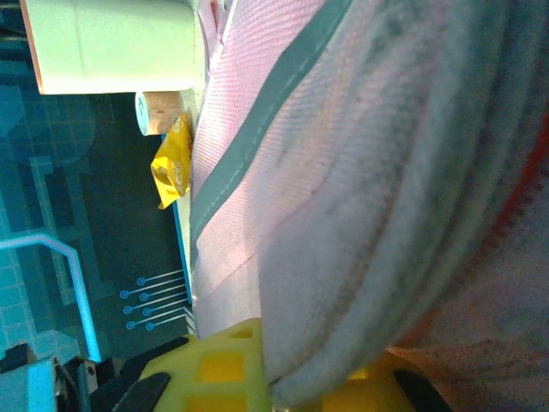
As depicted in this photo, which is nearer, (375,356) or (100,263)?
(375,356)

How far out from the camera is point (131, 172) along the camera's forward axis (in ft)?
2.361

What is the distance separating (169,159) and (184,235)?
0.728ft

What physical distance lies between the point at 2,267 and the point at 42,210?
0.398 feet

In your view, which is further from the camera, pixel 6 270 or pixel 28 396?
pixel 6 270

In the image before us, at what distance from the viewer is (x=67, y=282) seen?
26.46 inches

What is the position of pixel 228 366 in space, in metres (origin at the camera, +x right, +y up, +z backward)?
(-0.010, -0.034, -0.072)

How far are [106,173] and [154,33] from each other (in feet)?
1.137

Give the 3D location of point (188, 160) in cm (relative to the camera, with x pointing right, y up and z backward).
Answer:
(-14.4, 8.0, -55.2)

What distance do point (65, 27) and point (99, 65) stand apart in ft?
0.171

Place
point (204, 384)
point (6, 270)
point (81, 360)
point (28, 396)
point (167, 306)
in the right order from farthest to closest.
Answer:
point (167, 306) → point (6, 270) → point (81, 360) → point (28, 396) → point (204, 384)

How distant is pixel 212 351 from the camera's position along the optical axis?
0.233 feet

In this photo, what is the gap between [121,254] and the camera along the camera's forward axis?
0.724m

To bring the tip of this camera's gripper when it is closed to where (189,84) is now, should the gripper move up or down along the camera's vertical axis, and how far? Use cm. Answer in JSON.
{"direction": "up", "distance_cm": 22.7}

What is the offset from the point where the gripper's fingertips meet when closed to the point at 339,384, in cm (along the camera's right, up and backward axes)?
(1.0, 0.4, 3.5)

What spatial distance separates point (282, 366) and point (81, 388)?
18.4cm

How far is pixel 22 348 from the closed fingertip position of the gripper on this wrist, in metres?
0.129

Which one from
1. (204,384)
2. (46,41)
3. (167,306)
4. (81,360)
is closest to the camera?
(204,384)

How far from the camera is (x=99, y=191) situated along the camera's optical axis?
0.689 m

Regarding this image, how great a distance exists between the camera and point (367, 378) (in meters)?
0.061

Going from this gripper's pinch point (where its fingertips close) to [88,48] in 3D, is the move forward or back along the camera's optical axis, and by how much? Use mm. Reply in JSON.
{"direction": "forward", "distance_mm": 324}

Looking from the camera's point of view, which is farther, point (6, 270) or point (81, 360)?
point (6, 270)

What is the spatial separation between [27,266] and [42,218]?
0.095 meters

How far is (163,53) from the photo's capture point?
1.549ft

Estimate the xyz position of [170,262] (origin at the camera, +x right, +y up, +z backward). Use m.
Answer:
(-0.247, -0.123, -0.784)

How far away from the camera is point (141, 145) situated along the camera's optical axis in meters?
0.726

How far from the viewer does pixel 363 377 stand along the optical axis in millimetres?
61
